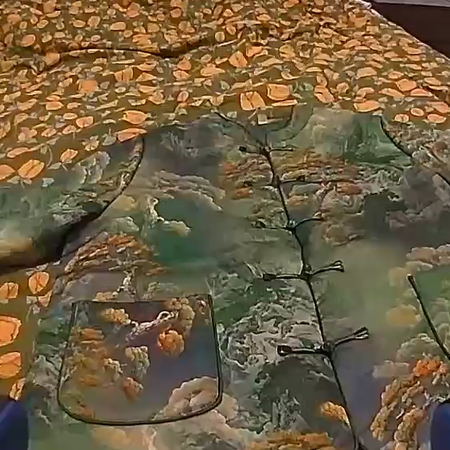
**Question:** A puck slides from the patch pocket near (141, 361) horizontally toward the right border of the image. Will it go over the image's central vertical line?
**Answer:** Yes.

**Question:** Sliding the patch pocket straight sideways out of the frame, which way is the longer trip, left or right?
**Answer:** Right.

